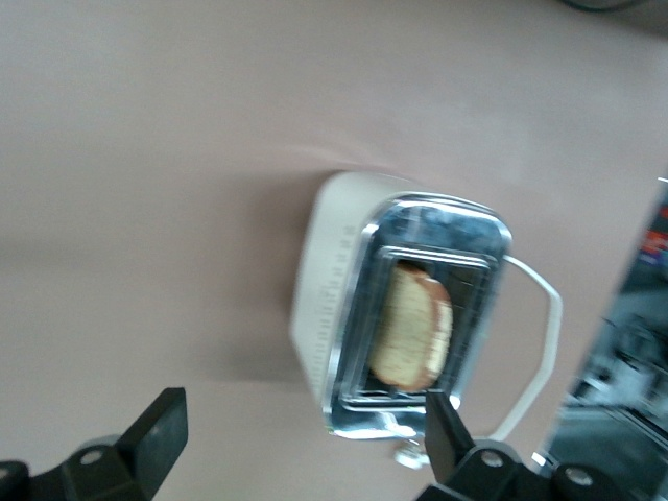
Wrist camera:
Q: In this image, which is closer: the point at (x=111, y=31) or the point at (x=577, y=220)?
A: The point at (x=111, y=31)
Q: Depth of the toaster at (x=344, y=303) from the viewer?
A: ~13.9 in
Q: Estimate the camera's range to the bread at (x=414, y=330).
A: ~13.7 in
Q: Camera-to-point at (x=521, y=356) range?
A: ~26.6 in
